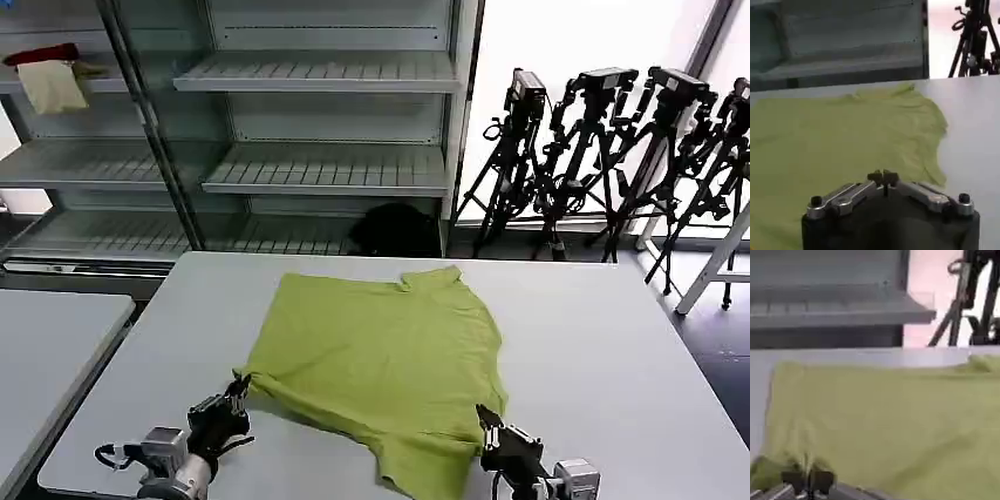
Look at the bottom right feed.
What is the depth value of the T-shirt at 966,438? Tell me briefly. Roughly 0.400 m from the viewpoint.
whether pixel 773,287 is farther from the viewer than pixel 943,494 Yes
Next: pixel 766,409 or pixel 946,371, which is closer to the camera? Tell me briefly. That would be pixel 766,409.
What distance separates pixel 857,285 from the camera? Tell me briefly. Roughly 1.427 m from the viewpoint.
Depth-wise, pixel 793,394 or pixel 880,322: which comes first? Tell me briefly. Pretty sure it's pixel 793,394.
